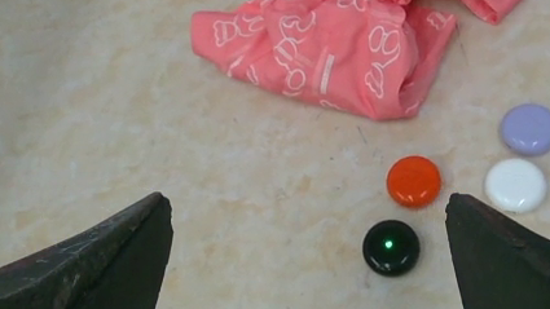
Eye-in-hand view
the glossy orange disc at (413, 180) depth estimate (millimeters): 452
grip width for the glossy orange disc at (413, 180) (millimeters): 47
